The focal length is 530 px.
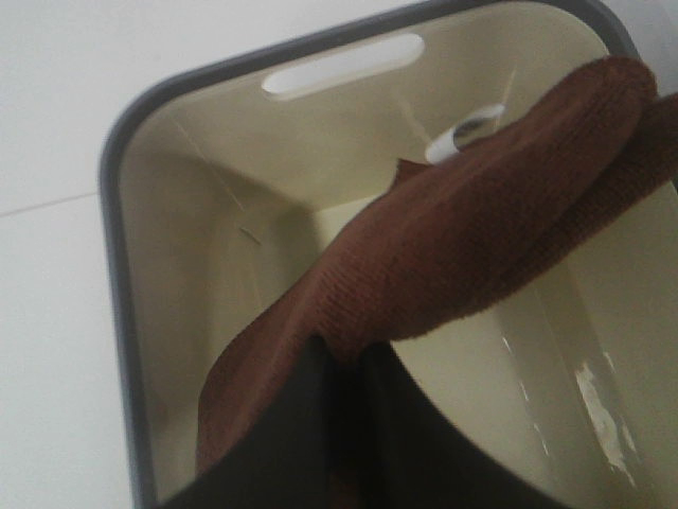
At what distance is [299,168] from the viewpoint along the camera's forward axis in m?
0.350

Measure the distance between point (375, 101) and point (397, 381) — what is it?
22.7cm

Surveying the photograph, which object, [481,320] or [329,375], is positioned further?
[481,320]

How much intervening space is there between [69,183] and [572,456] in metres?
0.473

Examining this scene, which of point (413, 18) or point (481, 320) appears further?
point (481, 320)

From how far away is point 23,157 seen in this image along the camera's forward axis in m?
0.504

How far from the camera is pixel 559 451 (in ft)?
1.243

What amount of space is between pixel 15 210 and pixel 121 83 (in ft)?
0.500

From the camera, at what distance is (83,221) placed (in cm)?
47.9

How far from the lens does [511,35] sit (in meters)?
0.270

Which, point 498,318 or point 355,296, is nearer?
point 355,296

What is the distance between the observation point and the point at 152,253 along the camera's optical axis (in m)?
0.258

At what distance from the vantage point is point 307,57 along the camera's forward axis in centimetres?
25.1

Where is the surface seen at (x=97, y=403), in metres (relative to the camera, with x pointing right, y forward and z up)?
(-0.196, 0.435, -0.136)

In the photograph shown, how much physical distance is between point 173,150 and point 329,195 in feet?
0.503

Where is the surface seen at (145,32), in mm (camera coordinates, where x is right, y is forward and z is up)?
(-188, 521, 199)

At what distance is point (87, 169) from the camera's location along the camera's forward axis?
1.615ft
